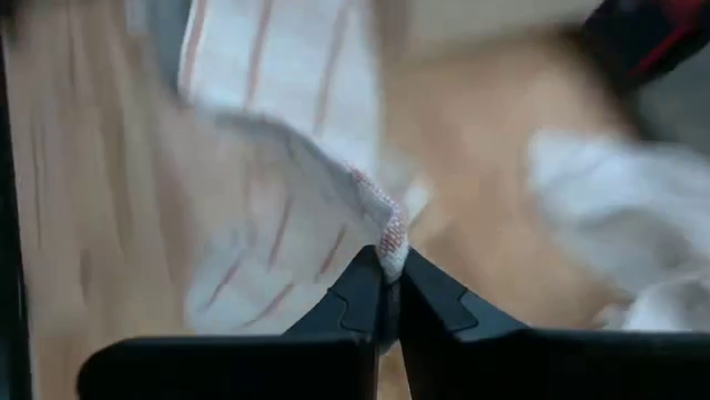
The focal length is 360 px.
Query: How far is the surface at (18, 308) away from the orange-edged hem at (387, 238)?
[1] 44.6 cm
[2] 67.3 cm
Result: 1
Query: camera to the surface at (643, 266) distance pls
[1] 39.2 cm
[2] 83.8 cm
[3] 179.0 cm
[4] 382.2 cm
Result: 1
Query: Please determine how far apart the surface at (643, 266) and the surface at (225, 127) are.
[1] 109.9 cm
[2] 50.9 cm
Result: 2
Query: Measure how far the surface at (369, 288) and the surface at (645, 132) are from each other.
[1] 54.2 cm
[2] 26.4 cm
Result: 1
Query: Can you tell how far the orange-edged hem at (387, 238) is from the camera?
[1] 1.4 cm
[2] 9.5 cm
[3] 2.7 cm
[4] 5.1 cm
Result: 2
